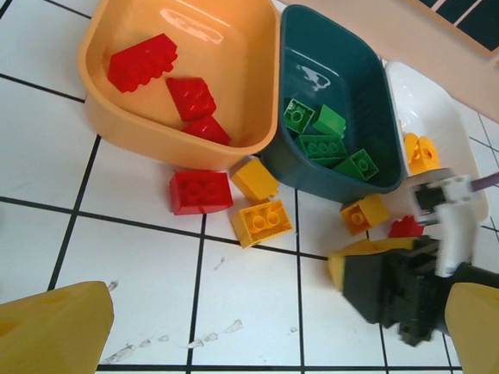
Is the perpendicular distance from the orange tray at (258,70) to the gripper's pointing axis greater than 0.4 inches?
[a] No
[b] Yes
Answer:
b
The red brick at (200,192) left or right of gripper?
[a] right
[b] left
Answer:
b
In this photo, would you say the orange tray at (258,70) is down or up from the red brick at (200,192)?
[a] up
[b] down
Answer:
a
